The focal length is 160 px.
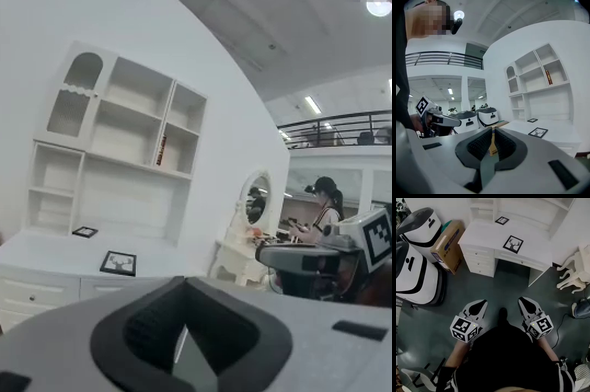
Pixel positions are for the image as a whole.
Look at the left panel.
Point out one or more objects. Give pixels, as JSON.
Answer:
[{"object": "mezzanine railing", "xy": [362, 122]}]

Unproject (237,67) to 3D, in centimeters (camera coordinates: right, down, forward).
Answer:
(50.1, -147.7, 161.0)

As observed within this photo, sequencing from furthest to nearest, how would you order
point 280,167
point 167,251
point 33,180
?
point 280,167, point 167,251, point 33,180

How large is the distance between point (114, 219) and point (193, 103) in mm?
1094

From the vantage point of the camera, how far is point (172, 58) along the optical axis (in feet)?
3.893

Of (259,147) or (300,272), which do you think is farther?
(259,147)

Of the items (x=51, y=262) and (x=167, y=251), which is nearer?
(x=51, y=262)

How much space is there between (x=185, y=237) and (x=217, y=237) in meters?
0.388

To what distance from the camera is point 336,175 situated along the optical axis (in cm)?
394.7

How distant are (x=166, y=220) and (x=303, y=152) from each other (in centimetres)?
428.0

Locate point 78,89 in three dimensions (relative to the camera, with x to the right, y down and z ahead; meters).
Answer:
(-0.637, -0.596, 0.692)

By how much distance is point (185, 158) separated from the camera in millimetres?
1252

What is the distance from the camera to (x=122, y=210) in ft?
3.784

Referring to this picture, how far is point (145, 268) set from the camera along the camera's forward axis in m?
0.730

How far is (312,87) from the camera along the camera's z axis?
3.391m

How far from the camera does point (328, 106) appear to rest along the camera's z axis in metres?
3.492

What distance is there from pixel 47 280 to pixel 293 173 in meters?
5.716

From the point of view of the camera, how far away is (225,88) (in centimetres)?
152.6
